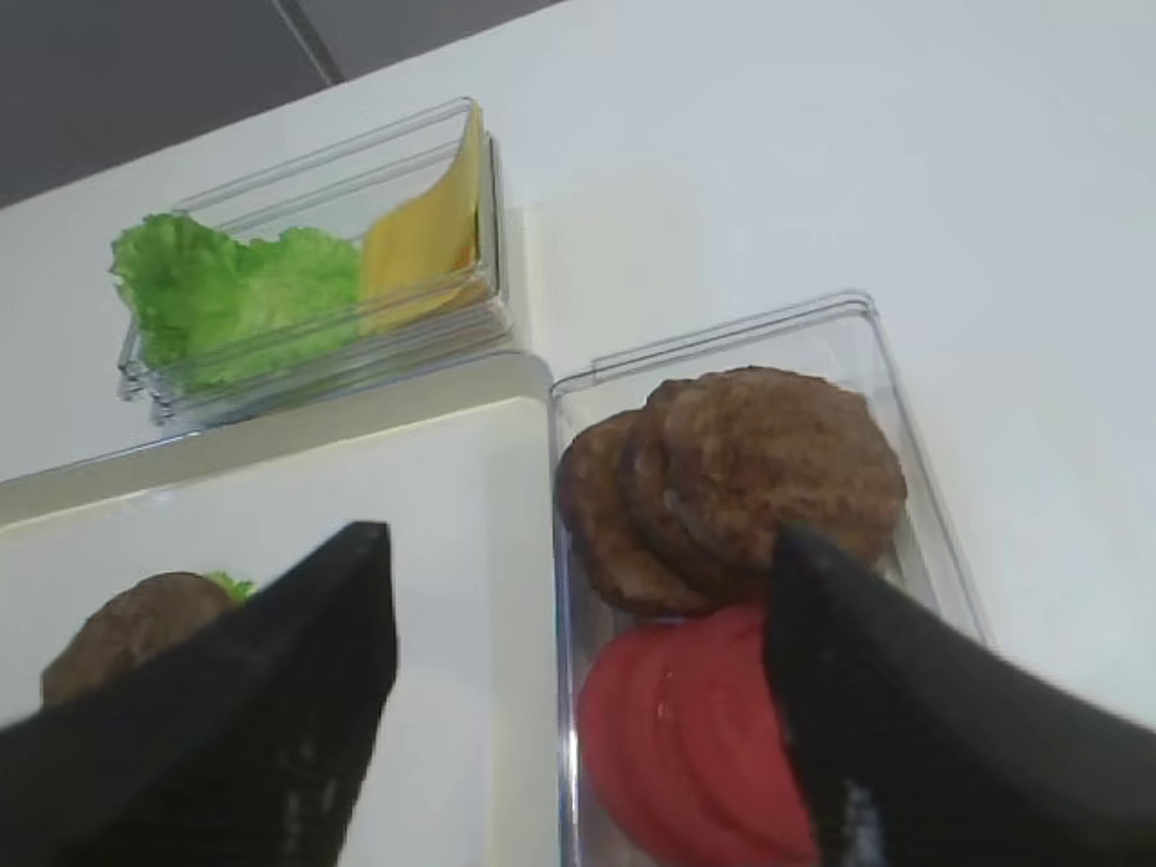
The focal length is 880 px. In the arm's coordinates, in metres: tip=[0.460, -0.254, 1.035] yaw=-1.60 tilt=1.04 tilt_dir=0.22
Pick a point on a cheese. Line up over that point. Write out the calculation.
Cheese: pixel (425, 235)
Going straight down, the gripper lands at: (835, 835)
Offset right in the image ≈ -0.159 m
Offset up in the image ≈ 0.291 m
Image right, in the arm's axes = (cos(yaw), sin(yaw)) = (cos(-1.60), sin(-1.60)) = (-0.029, -1.000)
Image up, in the arm's axes = (-sin(yaw), cos(yaw)) = (1.000, -0.029)
Move = offset right × image right + offset up × image up = -0.159 × (-0.029, -1.000) + 0.291 × (1.000, -0.029) = (0.296, 0.151) m
New position = tip + move = (0.460, -0.254) + (0.296, 0.151) = (0.756, -0.103) m
Distance to move = √(0.296² + 0.151²) = 0.332 m
Already lined up (within 0.02 m)? 0.332 ≥ 0.02, so no
